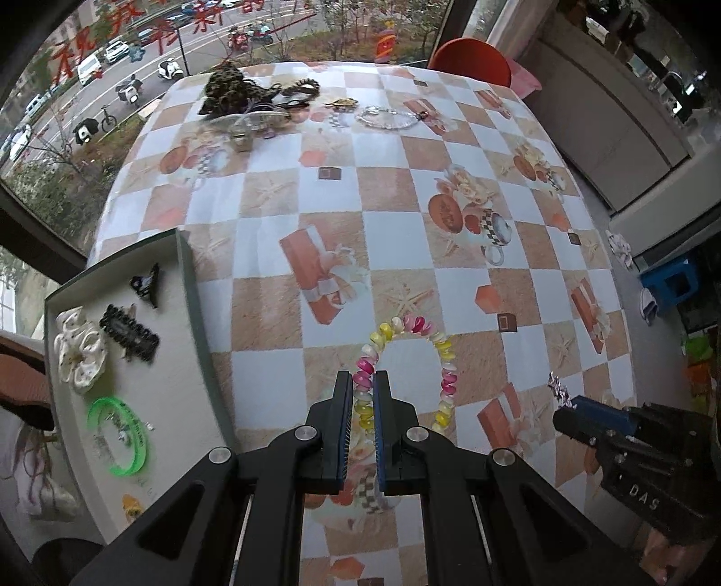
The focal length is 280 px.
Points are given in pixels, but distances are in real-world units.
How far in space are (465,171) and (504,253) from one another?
12.3 centimetres

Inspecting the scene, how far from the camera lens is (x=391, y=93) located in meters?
0.355

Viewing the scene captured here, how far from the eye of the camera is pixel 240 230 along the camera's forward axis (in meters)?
0.252

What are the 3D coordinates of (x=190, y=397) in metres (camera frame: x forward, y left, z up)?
(0.198, 0.149, -0.077)

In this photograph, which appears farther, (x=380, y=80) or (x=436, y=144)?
(x=380, y=80)

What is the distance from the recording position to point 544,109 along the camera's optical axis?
111.3 cm

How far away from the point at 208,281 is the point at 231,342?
6.5 centimetres

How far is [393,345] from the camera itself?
24.2 cm

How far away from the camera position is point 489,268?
0.916 ft

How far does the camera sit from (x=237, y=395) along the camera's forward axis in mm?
211

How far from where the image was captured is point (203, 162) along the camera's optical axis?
0.269 metres

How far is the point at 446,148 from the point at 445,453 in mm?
379

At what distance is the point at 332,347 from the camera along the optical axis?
235mm

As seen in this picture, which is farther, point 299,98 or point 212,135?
point 299,98

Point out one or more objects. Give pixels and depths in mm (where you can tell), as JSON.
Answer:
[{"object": "coil", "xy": [408, 361], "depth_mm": 240}, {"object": "scrunchie", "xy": [81, 350]}, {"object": "black clip", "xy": [129, 334], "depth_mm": 193}, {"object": "tray", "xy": [187, 289], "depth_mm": 199}, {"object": "table", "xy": [406, 189], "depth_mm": 293}, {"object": "green bangle", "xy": [120, 437]}]

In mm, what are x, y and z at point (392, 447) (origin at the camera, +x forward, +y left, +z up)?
(77, -9, -42)

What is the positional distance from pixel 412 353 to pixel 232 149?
1.047 ft
